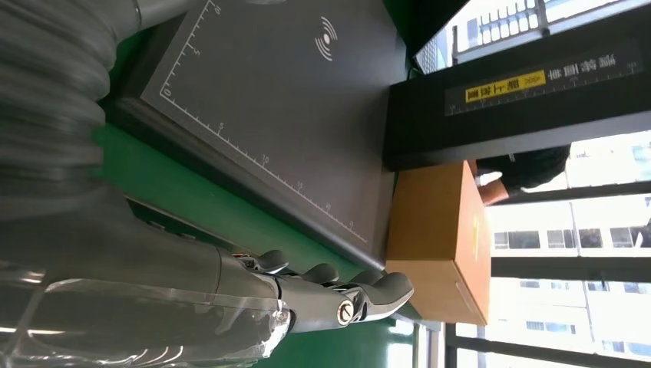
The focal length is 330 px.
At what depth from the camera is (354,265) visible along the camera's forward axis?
0.41 metres

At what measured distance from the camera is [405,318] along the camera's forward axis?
52.9cm

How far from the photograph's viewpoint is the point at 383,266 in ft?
1.38

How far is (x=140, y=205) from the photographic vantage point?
223 mm
